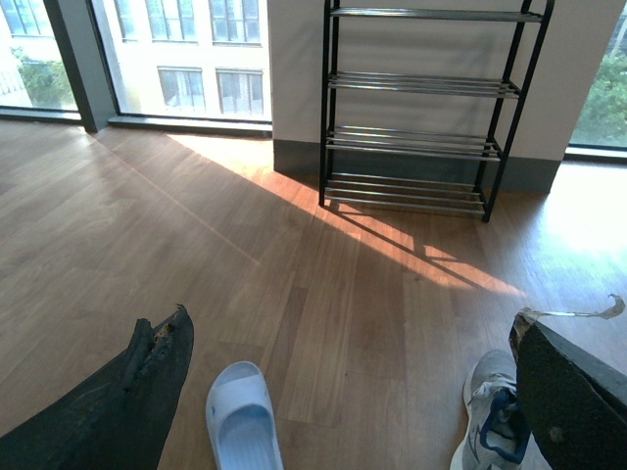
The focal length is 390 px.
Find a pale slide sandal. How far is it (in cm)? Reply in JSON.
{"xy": [240, 422], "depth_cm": 57.0}
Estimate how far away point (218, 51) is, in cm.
163.4
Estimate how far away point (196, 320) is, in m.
0.773
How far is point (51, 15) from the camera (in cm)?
147.0
